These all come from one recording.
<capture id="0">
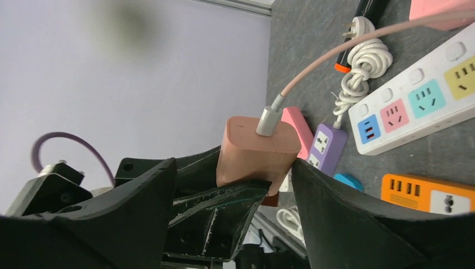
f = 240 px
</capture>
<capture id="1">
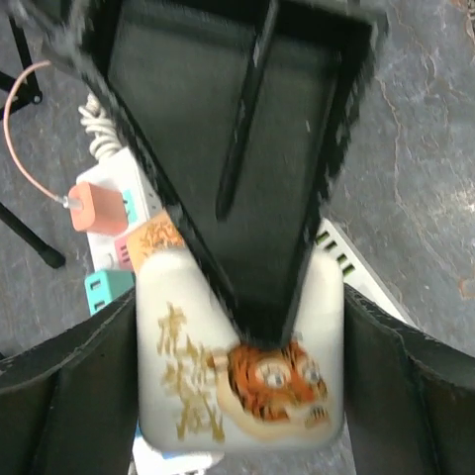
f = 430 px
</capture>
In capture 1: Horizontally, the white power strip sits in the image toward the right.
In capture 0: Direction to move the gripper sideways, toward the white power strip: right.
